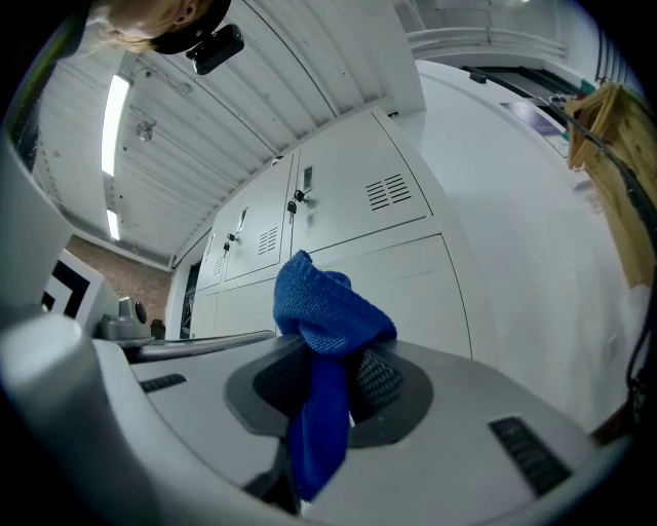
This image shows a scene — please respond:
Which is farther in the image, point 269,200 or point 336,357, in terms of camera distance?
point 269,200

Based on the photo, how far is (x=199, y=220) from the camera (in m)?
2.252

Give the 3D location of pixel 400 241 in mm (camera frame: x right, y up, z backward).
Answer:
(99, 23, -210)

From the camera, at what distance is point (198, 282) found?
23.04 inches

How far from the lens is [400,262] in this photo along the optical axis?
20.1 centimetres

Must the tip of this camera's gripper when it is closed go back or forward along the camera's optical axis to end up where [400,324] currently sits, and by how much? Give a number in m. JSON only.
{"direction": "forward", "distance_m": 0.069}

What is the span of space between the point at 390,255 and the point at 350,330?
158 millimetres

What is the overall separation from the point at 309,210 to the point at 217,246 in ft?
1.635

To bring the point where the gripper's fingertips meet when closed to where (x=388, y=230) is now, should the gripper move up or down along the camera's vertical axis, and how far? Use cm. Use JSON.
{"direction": "up", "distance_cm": 9.5}

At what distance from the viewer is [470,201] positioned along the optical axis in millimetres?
534

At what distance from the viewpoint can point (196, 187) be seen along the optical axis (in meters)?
1.637

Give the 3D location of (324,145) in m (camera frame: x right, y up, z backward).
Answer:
(-0.018, 0.336, -0.402)

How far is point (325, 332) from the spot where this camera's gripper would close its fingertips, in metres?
0.028

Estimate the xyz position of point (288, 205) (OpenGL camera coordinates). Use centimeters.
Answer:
(-8.8, 10.9, -30.8)

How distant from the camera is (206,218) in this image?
2.236 metres

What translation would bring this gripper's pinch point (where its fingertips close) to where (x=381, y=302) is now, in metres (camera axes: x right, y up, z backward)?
(0.074, -0.006, -0.091)

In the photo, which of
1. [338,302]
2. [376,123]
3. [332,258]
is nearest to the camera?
[338,302]

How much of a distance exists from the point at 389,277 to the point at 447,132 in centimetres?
117.0

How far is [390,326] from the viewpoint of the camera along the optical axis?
0.273 ft

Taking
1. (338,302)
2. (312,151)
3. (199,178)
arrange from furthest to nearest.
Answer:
1. (199,178)
2. (312,151)
3. (338,302)

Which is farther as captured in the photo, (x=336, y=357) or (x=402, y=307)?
(x=402, y=307)

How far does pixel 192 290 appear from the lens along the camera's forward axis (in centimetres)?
278.6

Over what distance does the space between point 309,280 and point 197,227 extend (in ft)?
11.498

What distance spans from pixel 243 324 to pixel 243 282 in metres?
0.108

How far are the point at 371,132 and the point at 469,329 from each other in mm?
448

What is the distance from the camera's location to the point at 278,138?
1.297 metres

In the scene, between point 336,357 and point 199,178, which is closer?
point 336,357
